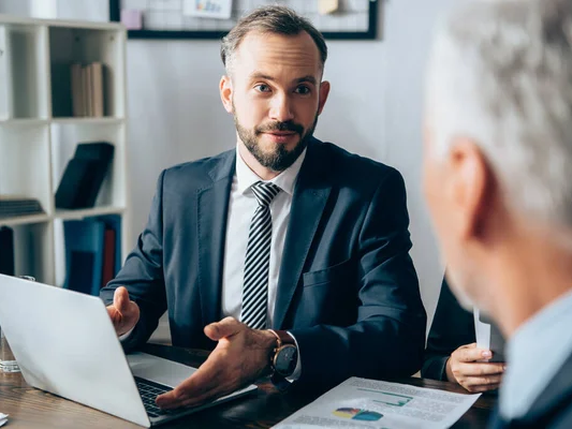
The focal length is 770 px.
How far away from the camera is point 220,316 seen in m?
1.82

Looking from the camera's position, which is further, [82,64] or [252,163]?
[82,64]

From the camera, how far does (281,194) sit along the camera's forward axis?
6.05 feet

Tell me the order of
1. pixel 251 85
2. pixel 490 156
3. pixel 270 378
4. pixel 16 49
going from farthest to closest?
pixel 16 49 > pixel 251 85 > pixel 270 378 > pixel 490 156

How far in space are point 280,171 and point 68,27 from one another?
1668 mm

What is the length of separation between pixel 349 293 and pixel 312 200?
233 mm

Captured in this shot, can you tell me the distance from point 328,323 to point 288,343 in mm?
372

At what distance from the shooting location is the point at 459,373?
1.41 m

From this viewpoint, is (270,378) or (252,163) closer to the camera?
(270,378)

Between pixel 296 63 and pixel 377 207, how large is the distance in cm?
39

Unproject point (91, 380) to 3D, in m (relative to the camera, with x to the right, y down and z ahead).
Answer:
(-0.30, 0.26, 1.21)

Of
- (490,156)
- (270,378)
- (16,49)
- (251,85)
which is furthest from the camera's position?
(16,49)

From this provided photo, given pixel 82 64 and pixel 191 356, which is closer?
pixel 191 356

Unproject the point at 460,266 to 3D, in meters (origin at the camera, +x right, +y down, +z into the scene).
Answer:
(0.15, 0.04, 0.66)

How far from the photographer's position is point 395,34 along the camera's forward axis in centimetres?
335

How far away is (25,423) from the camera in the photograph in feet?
3.98

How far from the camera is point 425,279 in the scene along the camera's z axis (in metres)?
3.42

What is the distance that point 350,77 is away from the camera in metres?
3.41

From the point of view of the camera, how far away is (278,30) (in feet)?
6.07

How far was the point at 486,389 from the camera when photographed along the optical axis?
4.49ft

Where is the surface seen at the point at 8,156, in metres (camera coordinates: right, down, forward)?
(-1.13, -0.24, 3.17)

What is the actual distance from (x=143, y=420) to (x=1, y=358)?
46 cm

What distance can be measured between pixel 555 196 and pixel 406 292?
1.10 meters
